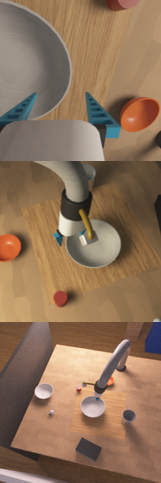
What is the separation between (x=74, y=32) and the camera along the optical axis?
0.196 m

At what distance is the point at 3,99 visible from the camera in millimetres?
199

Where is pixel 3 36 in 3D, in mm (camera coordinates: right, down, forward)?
(-115, -65, 172)

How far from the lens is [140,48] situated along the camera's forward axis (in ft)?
0.776

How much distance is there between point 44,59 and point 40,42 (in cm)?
3.0

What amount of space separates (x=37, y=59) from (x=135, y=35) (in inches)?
7.17

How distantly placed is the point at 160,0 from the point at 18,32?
240mm

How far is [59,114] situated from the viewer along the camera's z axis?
26.0 cm

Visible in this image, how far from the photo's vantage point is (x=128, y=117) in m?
0.305

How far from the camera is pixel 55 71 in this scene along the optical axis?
20.0cm

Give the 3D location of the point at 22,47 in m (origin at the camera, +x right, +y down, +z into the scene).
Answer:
(-0.092, -0.052, 0.185)

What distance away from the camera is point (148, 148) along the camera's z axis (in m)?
0.398

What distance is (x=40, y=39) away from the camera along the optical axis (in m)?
0.176

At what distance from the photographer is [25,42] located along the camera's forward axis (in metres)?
0.182

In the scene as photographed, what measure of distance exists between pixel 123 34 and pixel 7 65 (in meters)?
0.208

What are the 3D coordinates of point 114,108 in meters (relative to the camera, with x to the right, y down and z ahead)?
(0.081, 0.066, 0.288)

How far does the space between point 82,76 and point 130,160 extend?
0.368 metres
